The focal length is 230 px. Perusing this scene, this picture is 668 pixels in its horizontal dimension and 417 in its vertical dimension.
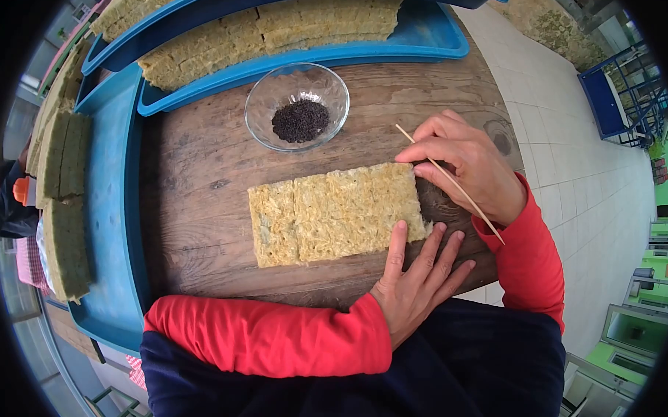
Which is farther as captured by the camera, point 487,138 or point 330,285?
point 330,285

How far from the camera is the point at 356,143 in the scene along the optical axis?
0.731 feet

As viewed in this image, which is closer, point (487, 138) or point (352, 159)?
point (487, 138)

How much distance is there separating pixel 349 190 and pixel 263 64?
147 mm

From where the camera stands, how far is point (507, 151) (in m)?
0.223

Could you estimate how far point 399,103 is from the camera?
22.5 cm

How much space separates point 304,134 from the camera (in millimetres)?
211

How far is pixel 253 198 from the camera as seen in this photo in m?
0.195

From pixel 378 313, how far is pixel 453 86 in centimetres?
27.7

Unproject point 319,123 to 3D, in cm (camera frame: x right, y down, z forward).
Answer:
(-1.4, -8.3, 21.1)

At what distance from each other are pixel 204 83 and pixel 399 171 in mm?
213

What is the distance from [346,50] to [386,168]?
12.3cm

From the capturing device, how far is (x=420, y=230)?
197 millimetres

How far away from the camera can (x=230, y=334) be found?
148 millimetres

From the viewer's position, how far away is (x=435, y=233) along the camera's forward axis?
204 mm

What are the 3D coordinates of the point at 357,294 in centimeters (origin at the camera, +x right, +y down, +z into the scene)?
(2.2, 8.5, 21.0)

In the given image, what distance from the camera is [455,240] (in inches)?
8.15

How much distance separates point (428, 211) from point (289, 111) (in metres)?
0.176

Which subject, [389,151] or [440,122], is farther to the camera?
[389,151]

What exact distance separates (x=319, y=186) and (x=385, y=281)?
101 mm

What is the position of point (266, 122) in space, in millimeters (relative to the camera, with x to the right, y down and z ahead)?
(-66, -84, 204)
